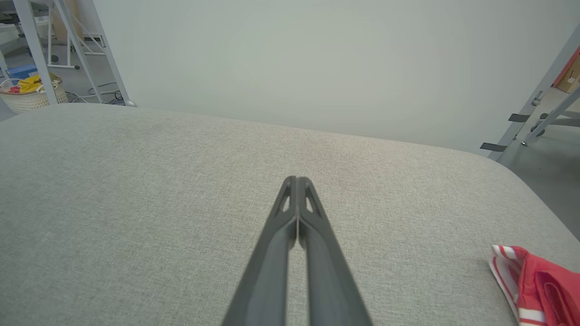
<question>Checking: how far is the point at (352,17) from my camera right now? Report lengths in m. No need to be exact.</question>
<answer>The camera is 0.49 m from the point at (352,17).</answer>
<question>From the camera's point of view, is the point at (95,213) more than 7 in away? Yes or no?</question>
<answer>yes</answer>
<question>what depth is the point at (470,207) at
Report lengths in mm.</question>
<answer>Roughly 300 mm.</answer>
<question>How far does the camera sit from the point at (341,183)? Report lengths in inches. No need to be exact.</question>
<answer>I'd say 12 in.</answer>
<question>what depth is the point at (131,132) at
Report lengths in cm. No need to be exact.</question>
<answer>Its depth is about 39 cm.</answer>
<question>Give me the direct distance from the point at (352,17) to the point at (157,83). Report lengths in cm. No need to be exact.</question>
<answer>~61 cm</answer>
